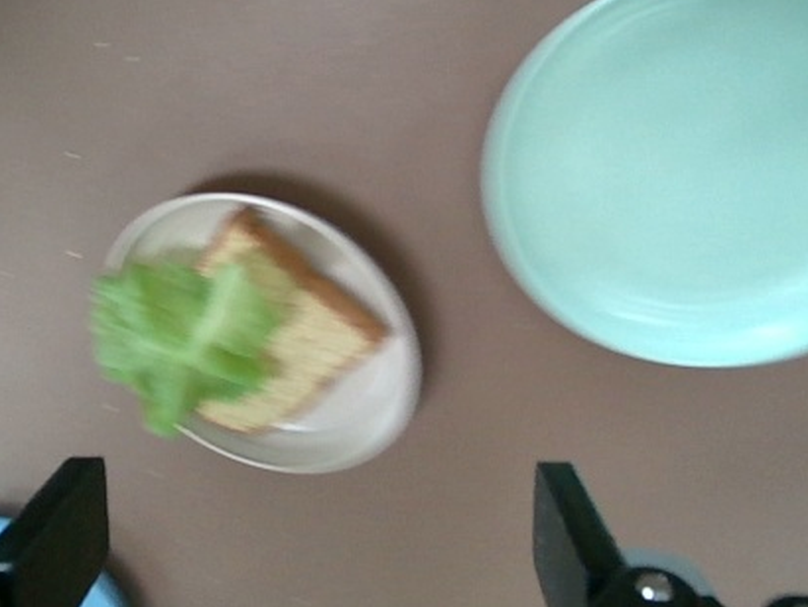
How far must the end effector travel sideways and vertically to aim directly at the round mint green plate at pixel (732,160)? Shift 17.8cm right and 5.7cm up.
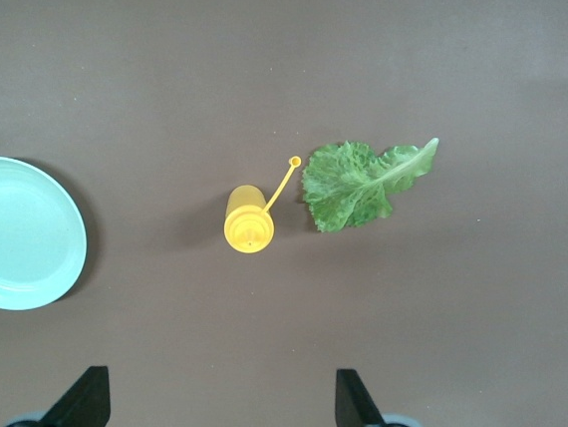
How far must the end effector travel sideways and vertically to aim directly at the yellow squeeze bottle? Shift 0.9cm right and 5.3cm up.
